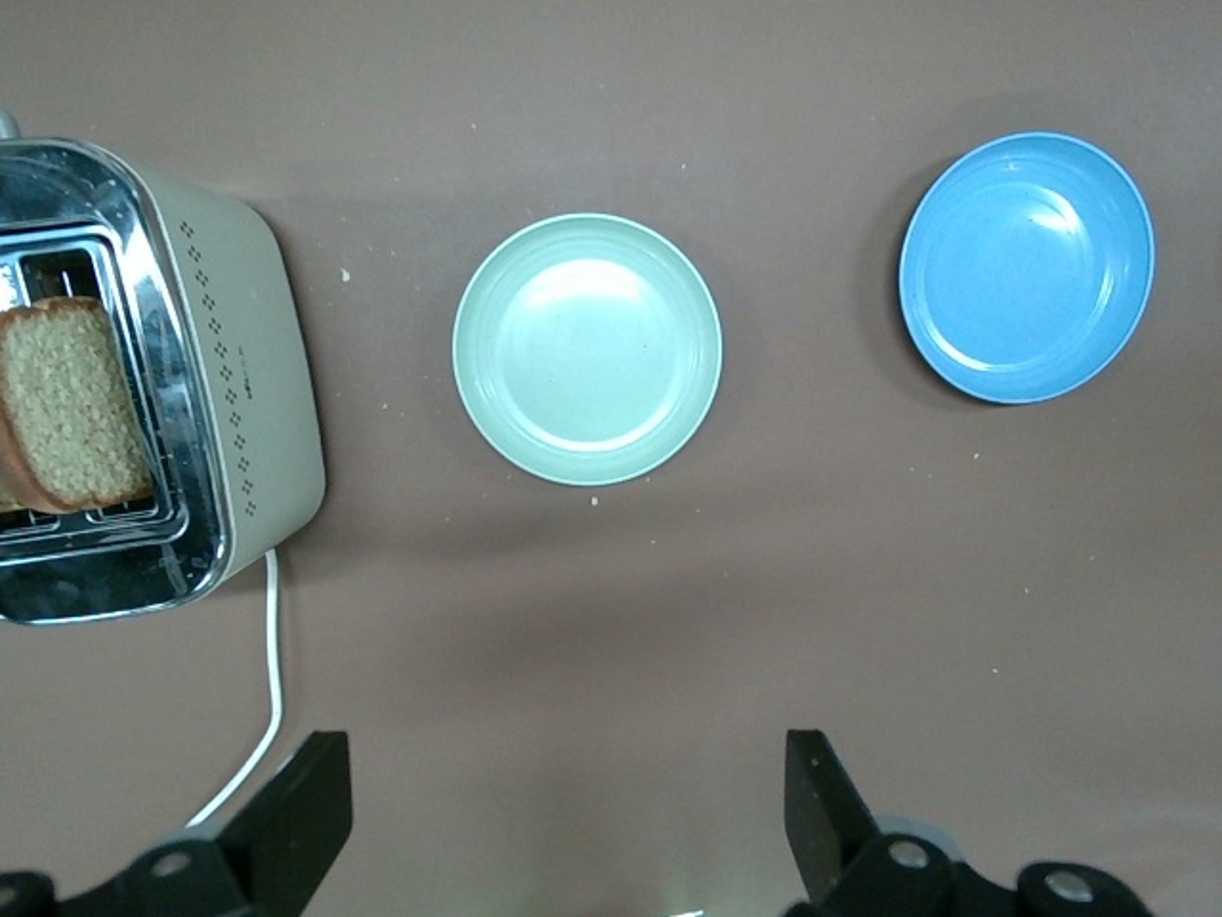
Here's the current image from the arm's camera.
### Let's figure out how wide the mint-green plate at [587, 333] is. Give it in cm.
20.0 centimetres

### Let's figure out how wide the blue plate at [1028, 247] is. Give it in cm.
19.8 centimetres

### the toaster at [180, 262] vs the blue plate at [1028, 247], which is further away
the blue plate

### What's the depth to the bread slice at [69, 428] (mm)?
364 millimetres

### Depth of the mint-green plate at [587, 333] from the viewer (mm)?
564 millimetres

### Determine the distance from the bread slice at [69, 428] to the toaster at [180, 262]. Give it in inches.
4.0 inches

